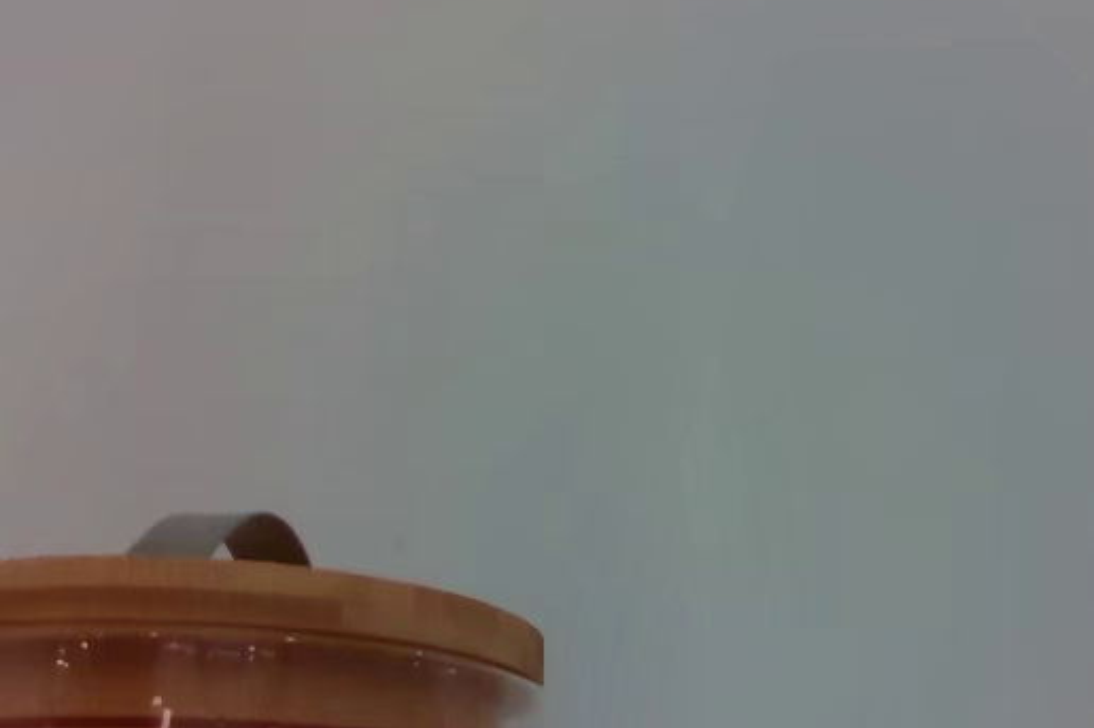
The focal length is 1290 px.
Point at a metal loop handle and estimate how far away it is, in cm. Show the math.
Position in the image: (258, 533)
Edge pixels: (149, 530), (299, 539)
Apparent span = √((299 − 149)² + (539 − 530)²) = 150 px
Real span ≈ 3.6 cm
Depth = focal length × real span / apparent span = 1290 × 3.6 / 150 = 31.0 cm
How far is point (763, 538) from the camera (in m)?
0.477
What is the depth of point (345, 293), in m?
0.470
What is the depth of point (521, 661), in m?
0.309
